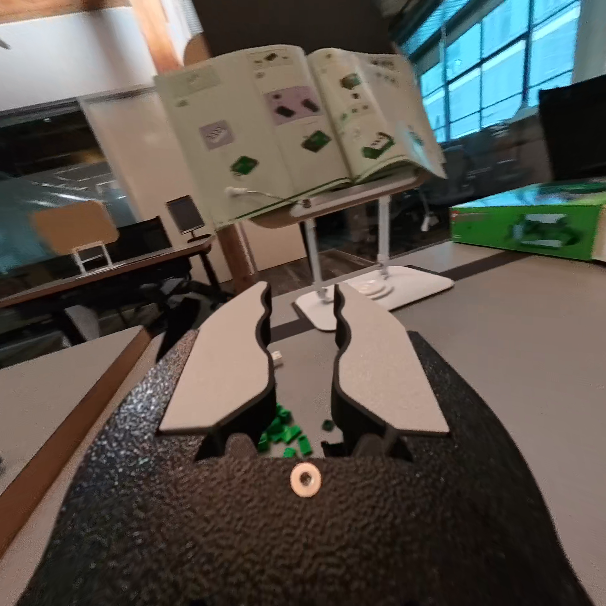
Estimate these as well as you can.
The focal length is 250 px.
Tell me how much more distant pixel (x=25, y=222) is than pixel (x=574, y=220). Answer: about 107.8 inches
Where along the depth axis is pixel (x=268, y=27), counting from the camera? Answer: about 12.3 inches
In this picture, how far from the camera is pixel (x=78, y=183)? Answer: about 121.4 inches
